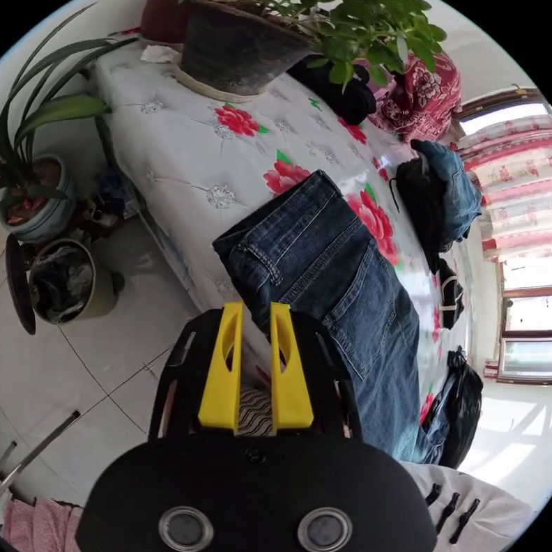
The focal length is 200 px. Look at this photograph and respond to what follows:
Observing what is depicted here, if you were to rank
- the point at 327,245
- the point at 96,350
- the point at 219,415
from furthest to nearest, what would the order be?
the point at 96,350 > the point at 327,245 > the point at 219,415

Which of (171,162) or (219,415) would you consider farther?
(171,162)

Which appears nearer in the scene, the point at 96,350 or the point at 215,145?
the point at 215,145

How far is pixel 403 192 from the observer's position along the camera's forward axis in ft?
1.909

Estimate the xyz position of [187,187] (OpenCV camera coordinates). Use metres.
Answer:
(-0.110, -0.117, 0.224)

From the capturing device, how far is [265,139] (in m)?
0.305

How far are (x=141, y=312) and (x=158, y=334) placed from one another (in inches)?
5.75

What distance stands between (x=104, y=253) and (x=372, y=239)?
3.814 ft

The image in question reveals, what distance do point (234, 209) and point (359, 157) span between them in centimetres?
44.3

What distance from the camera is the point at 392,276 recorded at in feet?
1.143

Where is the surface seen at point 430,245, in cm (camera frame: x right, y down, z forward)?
(56.4, -12.9, 59.6)

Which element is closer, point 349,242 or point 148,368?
point 349,242

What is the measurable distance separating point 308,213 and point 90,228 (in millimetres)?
974

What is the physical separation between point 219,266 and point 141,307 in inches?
34.83

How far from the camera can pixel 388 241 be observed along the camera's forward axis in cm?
46.4

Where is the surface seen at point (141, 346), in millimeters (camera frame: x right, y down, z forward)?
(-686, 340, 810)

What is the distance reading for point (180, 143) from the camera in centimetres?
22.3

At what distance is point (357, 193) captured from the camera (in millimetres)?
420

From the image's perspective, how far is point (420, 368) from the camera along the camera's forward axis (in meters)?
0.532

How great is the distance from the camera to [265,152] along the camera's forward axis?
29.6 cm

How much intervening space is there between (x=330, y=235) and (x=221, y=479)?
292 millimetres

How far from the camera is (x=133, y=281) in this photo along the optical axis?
2.803ft

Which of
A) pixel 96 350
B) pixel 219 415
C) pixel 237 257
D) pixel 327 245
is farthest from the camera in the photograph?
pixel 96 350
